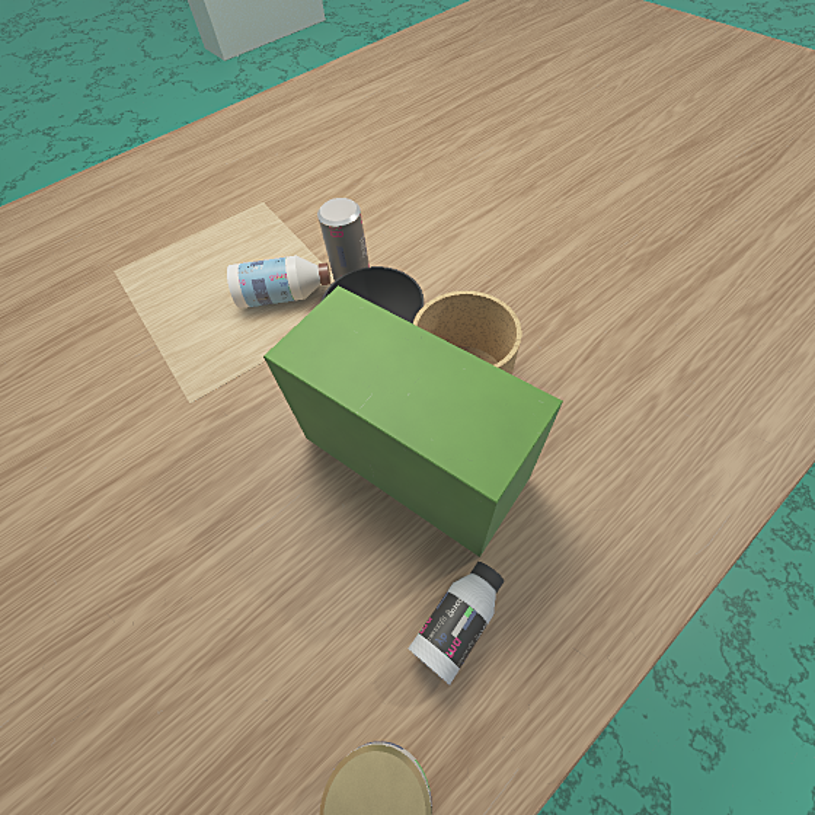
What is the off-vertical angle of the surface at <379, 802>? Approximately 90 deg.
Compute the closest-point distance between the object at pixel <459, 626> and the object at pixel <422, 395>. Approximately 1.1 centimeters.
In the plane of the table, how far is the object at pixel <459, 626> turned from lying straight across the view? Approximately 52 deg.
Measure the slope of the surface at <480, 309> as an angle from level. Approximately 89 deg.
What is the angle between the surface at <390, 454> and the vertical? Approximately 0 deg.
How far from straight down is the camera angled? Approximately 32 deg.
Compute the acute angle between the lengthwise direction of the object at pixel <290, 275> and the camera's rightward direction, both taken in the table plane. Approximately 8 deg.
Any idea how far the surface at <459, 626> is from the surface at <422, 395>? Approximately 20.2 centimeters.
